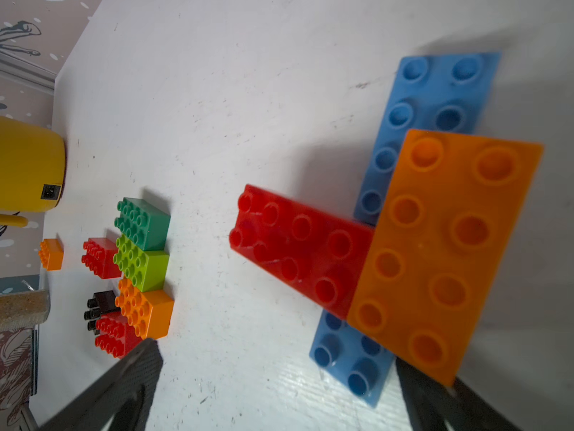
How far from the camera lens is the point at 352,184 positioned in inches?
4.97

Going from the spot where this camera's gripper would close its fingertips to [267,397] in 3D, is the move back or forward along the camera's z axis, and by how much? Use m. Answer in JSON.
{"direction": "forward", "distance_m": 0.053}

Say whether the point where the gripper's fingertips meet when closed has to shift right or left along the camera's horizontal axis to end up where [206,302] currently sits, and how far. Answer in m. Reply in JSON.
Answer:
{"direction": "left", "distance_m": 0.060}

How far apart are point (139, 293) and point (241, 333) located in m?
0.110

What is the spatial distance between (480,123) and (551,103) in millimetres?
19

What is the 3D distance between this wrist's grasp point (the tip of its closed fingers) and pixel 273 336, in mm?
57

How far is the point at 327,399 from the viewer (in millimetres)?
127

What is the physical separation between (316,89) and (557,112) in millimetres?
101

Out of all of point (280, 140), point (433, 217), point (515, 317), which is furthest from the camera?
point (280, 140)

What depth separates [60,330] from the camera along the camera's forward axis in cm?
40.8

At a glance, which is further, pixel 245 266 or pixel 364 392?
pixel 245 266

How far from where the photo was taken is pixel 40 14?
44.8 centimetres

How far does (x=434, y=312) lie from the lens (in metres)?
0.067

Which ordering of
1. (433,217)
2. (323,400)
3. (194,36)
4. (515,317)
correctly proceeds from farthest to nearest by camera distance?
(194,36)
(323,400)
(515,317)
(433,217)

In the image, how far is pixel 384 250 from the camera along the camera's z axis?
74 millimetres

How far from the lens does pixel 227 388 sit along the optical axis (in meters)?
0.168

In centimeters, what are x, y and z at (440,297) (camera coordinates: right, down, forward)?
(4.2, 2.1, 6.7)

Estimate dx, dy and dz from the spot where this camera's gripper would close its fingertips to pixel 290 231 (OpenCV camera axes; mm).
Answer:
(4, -43, 5)

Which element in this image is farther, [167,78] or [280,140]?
[167,78]

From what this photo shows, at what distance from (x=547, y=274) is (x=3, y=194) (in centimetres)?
65.6

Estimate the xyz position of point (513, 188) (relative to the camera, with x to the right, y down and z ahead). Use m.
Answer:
(0.056, -0.006, 0.062)

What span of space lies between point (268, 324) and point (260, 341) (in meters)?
0.012

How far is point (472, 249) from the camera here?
0.209ft

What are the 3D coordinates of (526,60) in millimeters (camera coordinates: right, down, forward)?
(88, -53, 92)

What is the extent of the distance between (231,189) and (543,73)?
0.163 meters

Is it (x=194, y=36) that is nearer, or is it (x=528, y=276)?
(x=528, y=276)

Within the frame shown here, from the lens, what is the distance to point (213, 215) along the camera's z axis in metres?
0.188
